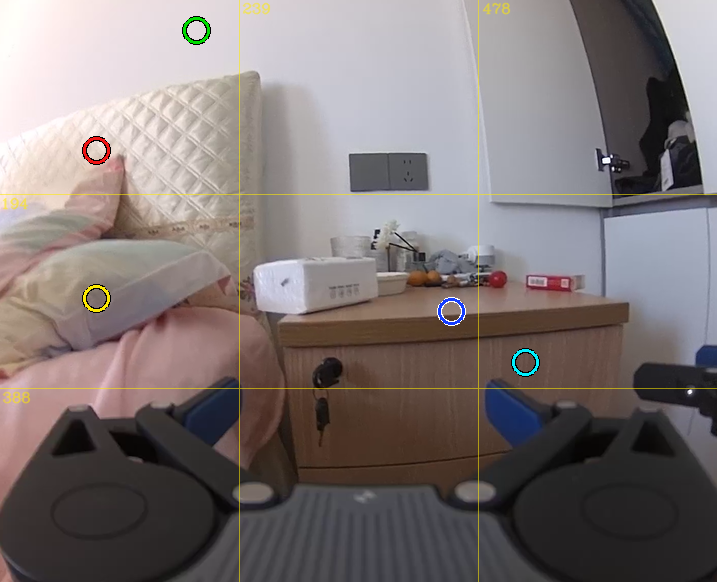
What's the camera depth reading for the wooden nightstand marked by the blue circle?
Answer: ~38.4 cm
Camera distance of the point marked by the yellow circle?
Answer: ~33.5 cm
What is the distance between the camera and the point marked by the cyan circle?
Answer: ~37.6 cm
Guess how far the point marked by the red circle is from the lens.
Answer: ~64.4 cm
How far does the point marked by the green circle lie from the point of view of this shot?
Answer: ~73.9 cm
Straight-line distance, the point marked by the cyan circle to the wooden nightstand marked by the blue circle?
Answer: ~10.2 cm
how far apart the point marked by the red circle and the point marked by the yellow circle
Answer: ~53.5 cm
